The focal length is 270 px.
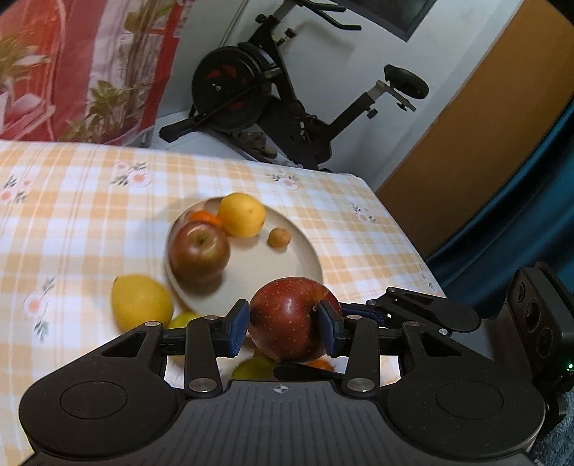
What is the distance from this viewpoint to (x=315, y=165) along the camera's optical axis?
1.276m

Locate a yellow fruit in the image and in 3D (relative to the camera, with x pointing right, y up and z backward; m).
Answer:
(242, 219), at (-0.045, 0.027, -0.314)

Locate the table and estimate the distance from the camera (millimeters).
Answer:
(90, 201), 282 millimeters

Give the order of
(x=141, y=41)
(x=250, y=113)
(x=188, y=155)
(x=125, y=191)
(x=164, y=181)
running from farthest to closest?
1. (x=250, y=113)
2. (x=141, y=41)
3. (x=188, y=155)
4. (x=164, y=181)
5. (x=125, y=191)

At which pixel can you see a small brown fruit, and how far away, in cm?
[279,237], 35.7 cm

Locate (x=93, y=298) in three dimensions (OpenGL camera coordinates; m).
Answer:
(-0.189, -0.056, -0.218)

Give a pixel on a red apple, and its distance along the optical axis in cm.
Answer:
(287,315), 13.6 cm

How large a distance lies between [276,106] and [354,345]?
4.230 ft

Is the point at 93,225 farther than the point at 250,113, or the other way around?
the point at 250,113

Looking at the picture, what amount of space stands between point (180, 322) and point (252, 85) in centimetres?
121.1

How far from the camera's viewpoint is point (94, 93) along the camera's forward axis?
511 mm

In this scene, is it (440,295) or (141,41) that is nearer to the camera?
(440,295)

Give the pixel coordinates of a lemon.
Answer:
(142, 301)

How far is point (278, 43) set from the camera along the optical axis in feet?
3.255

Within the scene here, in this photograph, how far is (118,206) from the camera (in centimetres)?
29.9

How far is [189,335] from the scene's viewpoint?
0.287 feet

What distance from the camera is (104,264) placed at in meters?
0.246

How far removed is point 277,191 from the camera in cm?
46.8

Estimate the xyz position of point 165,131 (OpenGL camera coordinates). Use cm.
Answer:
(-59.0, 56.9, -119.3)

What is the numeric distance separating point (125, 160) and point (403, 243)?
56.7 cm

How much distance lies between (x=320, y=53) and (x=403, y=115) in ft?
1.805

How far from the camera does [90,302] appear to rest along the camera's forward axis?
215mm

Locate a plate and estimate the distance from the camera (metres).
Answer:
(309, 251), 0.369 metres
